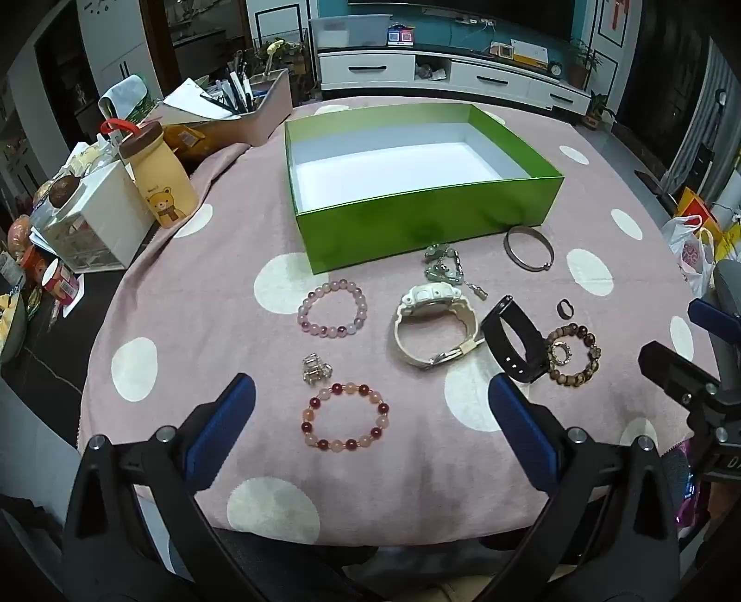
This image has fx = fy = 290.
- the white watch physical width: 66 mm
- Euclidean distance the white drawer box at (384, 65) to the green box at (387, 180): 1637 mm
